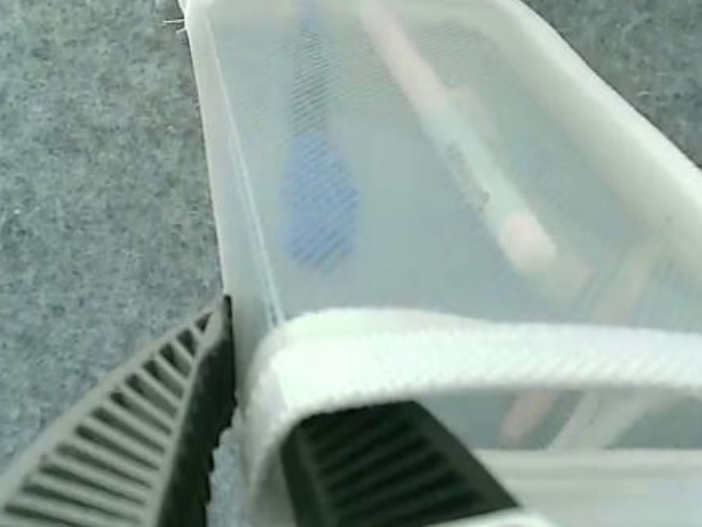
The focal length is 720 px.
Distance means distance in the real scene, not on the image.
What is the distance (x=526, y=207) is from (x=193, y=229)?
11.0 cm

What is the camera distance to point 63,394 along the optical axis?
233 mm

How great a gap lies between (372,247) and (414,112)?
0.062 meters

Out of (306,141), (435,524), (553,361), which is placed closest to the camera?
(435,524)

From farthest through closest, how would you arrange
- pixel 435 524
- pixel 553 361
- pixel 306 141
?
pixel 306 141, pixel 553 361, pixel 435 524

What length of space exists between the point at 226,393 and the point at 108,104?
152 millimetres

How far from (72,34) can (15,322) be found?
0.324 feet

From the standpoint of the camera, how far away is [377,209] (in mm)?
213

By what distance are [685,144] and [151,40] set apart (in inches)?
7.62

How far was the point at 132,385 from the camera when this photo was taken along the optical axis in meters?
0.106

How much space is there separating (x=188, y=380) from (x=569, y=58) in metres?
0.204

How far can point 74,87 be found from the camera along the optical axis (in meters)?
0.239

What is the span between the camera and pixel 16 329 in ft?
0.758

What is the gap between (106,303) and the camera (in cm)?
23.7

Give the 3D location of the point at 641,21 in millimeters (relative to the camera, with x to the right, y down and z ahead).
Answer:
(106, -89, 270)

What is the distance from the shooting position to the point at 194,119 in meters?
0.245

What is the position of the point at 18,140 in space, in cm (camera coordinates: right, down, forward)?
(-11.0, -4.1, 23.5)

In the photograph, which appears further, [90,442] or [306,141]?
[306,141]

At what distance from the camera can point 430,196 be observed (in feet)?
0.738

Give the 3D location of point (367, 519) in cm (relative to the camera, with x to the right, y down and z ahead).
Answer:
(0.2, 3.0, 8.7)

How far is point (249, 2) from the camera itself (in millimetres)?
242

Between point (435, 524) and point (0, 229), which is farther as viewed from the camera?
point (0, 229)

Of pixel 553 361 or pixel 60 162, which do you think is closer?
pixel 553 361
